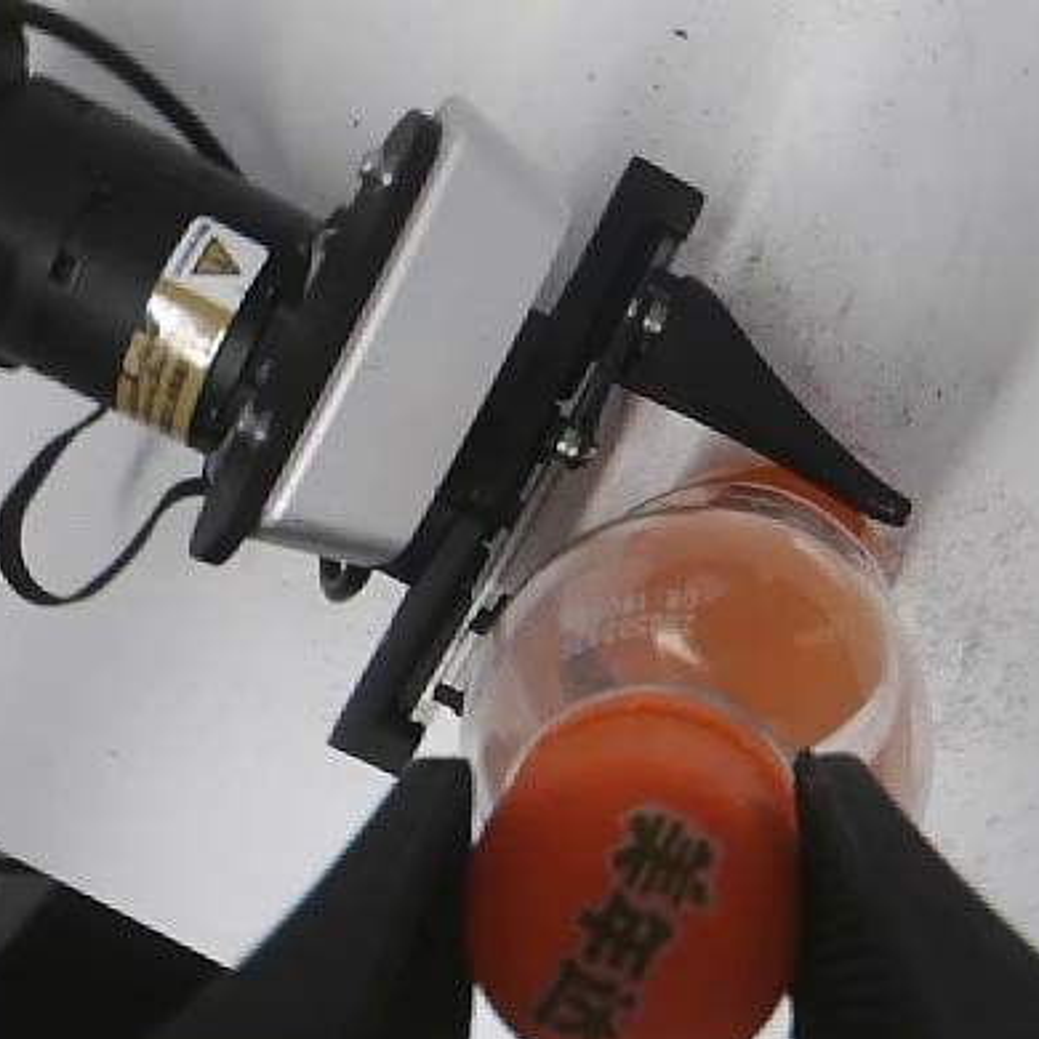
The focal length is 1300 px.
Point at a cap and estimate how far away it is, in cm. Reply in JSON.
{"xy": [635, 859], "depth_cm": 10.4}
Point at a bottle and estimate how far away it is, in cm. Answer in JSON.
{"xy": [712, 638], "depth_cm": 14.3}
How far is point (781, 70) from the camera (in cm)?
32.6
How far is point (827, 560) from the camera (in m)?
0.163
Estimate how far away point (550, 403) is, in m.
0.265
